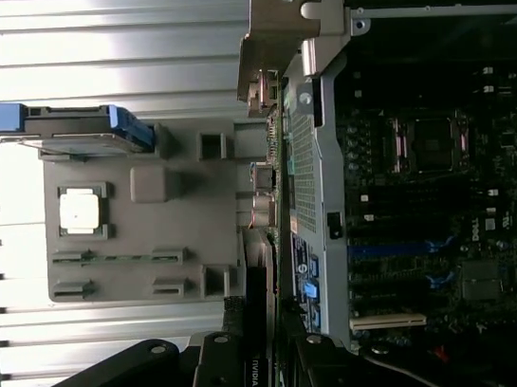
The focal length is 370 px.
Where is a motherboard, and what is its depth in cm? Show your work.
Position in the image: (444, 140)
Opposite edges: (442, 64), (442, 343)
Apparent size = 343 − 64 = 279 px
Actual size ≈ 31.8 cm
Depth = focal length × actual size / apparent size = 370 × 31.8 / 279 = 42.2 cm
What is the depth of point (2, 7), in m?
0.430
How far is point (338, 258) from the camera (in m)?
0.273
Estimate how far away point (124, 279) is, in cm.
43.2
